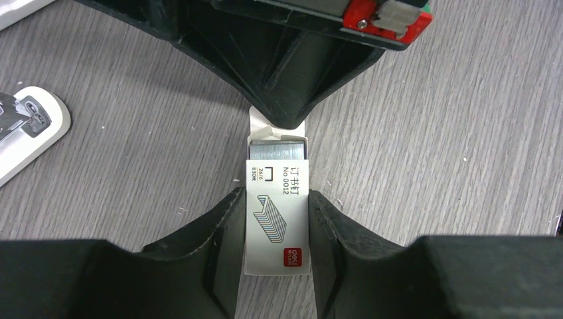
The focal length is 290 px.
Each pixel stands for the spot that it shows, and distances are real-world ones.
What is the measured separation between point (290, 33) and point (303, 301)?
0.128 m

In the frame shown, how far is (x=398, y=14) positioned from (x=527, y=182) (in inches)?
5.91

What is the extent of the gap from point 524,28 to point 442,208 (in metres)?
0.112

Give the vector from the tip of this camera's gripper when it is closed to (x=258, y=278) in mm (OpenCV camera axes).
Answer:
(-9, 44, 0)

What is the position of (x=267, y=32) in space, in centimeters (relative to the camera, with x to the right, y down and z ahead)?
(-0.4, -4.2, 9.4)

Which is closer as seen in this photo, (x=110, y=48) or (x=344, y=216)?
(x=344, y=216)

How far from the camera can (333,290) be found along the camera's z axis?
7.6cm

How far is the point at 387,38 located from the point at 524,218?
0.148m

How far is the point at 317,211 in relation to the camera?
0.364 feet

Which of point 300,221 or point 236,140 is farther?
point 236,140

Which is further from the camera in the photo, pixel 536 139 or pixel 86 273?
pixel 536 139

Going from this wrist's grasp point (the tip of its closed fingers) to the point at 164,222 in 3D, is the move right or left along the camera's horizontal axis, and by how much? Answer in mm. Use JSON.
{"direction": "left", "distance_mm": 59}

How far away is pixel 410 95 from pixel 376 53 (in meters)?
0.088

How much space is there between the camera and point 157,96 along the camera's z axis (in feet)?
0.514

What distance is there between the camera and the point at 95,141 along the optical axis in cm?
15.5

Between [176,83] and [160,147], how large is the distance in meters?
0.036

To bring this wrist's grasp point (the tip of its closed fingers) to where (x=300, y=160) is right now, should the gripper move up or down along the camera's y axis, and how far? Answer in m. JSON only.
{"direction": "up", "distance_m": 0.018}

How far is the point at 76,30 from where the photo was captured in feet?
0.522

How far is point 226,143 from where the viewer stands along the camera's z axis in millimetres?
155

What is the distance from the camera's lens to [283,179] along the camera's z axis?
0.445 ft

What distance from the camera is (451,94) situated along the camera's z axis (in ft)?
0.515

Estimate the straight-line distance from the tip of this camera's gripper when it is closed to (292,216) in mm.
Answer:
19

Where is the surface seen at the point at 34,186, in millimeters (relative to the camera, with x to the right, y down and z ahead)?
(-133, 14, 153)

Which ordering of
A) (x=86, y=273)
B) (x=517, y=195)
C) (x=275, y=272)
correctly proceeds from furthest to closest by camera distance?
(x=517, y=195)
(x=275, y=272)
(x=86, y=273)

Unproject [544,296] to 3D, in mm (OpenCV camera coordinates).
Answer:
(28, 14, 30)

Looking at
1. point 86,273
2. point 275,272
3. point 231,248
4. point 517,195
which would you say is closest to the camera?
point 86,273

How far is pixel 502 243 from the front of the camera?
3.4 centimetres
